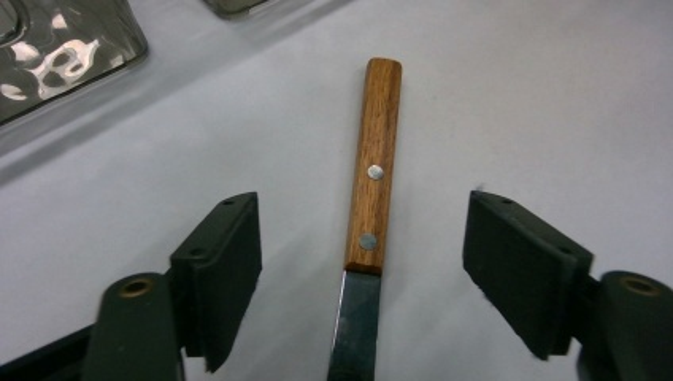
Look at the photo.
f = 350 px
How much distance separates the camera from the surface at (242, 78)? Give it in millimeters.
159 mm.
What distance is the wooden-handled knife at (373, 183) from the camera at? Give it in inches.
5.1 in.
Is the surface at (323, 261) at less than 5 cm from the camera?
No.
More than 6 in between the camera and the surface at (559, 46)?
Yes.
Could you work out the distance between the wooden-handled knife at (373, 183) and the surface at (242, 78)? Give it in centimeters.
8.2 cm.
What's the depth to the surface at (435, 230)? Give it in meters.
0.133 m.
